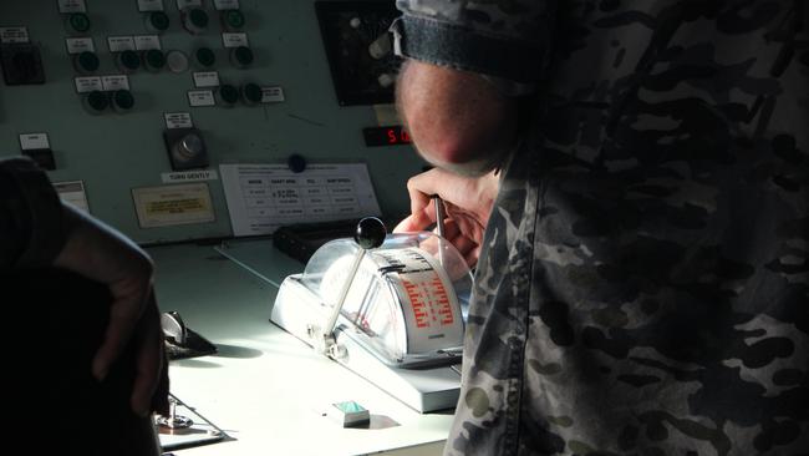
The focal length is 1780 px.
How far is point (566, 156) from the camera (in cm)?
189.3
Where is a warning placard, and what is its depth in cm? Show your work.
Pixel: (173, 204)
Edge pixels: (135, 206), (212, 203)
Size in pixels = sqrt((212 - 135)**2 + (206 - 203)**2) = 77 px
True size ~ 12.7 cm
Depth = focal length * true size / size in pixels = 1780 * 12.7 / 77 = 293.6 cm
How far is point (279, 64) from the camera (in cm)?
307.8
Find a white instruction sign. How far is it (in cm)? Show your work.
Pixel: (295, 194)
Edge pixels: (225, 198), (372, 192)
Size in pixels = sqrt((372 - 225)**2 + (198 - 192)**2) = 147 px
True size ~ 24.7 cm
Depth = focal length * true size / size in pixels = 1780 * 24.7 / 147 = 299.1 cm
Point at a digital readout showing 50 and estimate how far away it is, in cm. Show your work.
Pixel: (386, 136)
Edge pixels: (362, 133), (410, 136)
Size in pixels = sqrt((410 - 362)**2 + (136 - 133)**2) = 48 px
True size ~ 8.3 cm
Depth = focal length * true size / size in pixels = 1780 * 8.3 / 48 = 307.8 cm
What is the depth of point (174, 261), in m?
2.814
